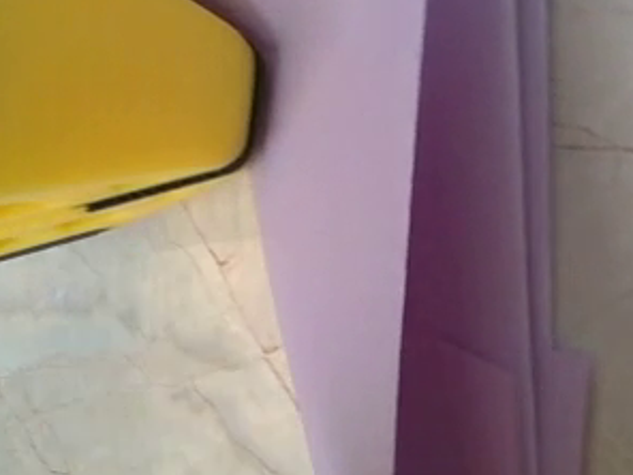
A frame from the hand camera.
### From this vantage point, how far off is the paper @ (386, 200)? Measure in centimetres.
8.7

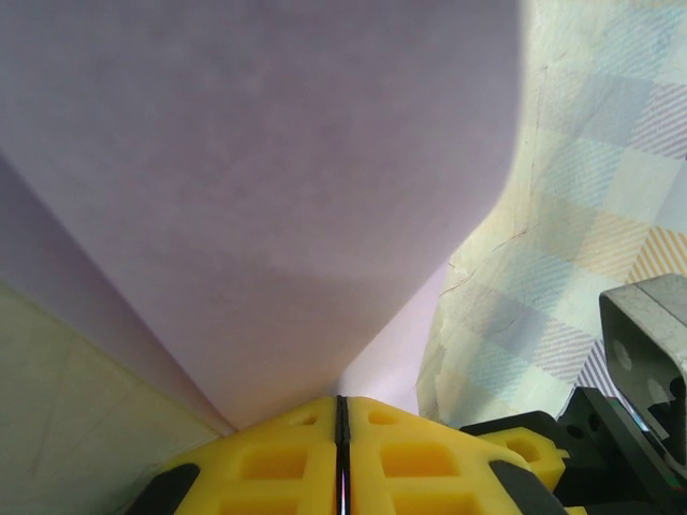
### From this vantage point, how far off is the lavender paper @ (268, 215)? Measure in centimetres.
5.9

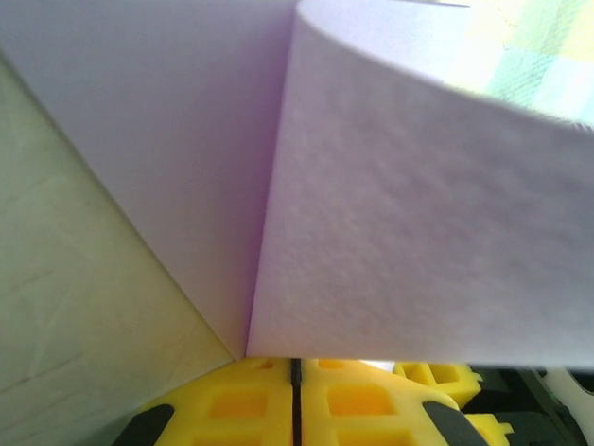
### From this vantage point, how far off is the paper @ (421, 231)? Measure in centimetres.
5.4

